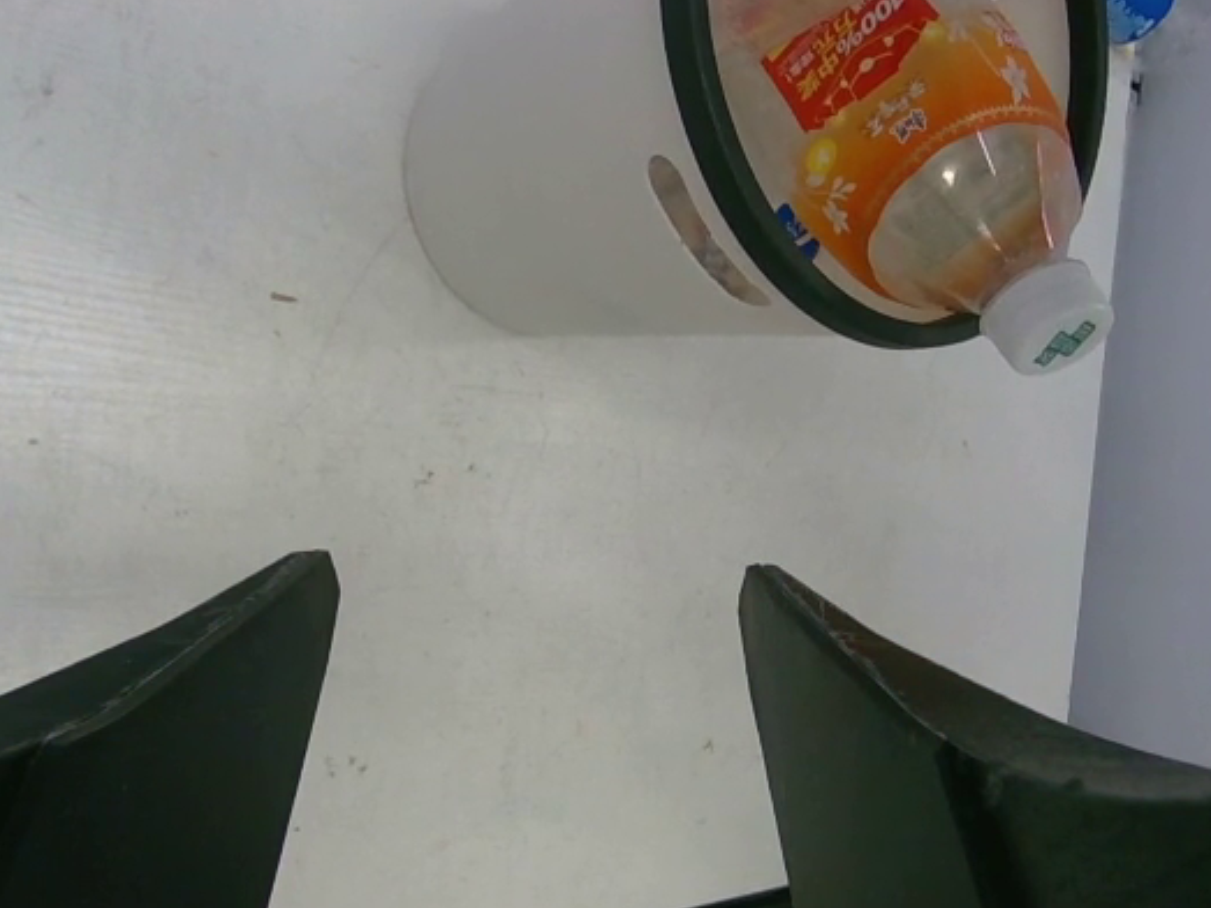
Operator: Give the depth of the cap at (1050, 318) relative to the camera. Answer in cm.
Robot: 24.0
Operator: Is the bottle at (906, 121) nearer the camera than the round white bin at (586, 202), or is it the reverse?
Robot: bottle
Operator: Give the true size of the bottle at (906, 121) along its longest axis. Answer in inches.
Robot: 4.4
